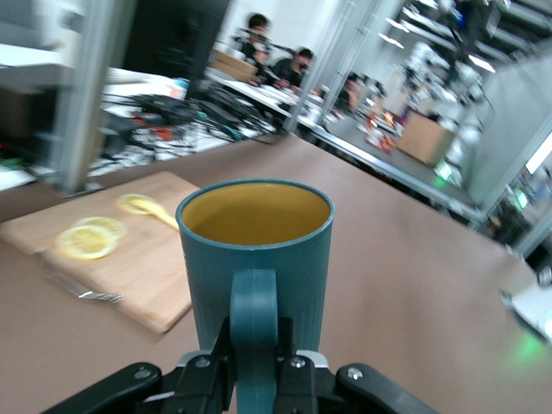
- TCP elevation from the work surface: 196 mm
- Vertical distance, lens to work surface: 318 mm
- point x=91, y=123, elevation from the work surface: 121 mm
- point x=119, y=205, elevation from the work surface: 17 mm
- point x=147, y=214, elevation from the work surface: 18 mm
